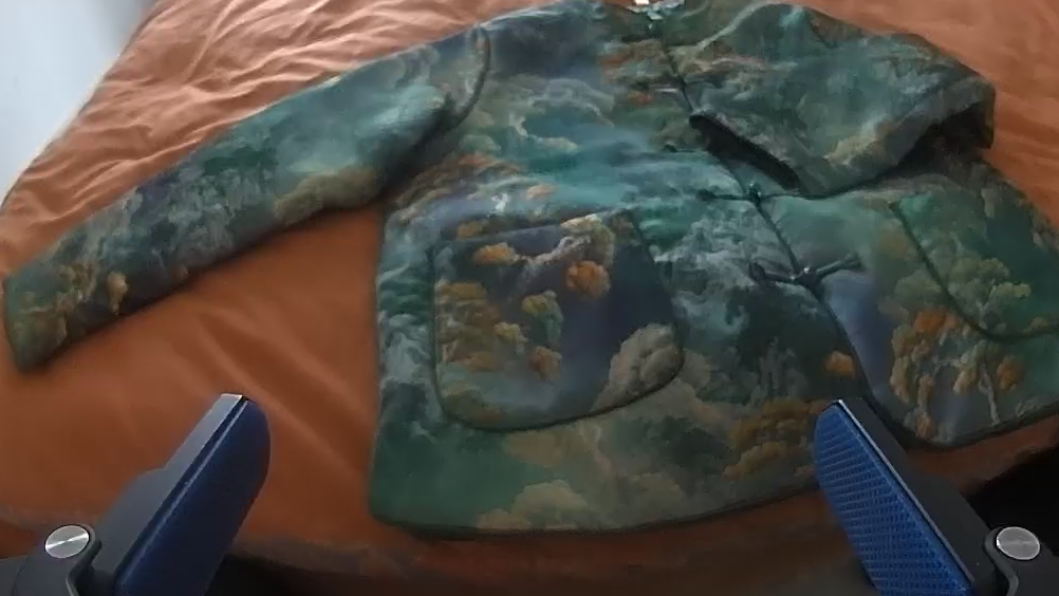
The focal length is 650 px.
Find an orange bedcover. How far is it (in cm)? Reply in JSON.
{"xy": [288, 316], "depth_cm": 40.8}
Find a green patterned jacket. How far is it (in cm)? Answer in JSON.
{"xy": [675, 225], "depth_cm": 41.9}
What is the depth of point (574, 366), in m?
0.355
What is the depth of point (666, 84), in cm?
61.5
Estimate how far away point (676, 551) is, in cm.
30.7
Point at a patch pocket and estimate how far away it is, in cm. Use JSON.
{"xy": [552, 326], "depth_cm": 37.4}
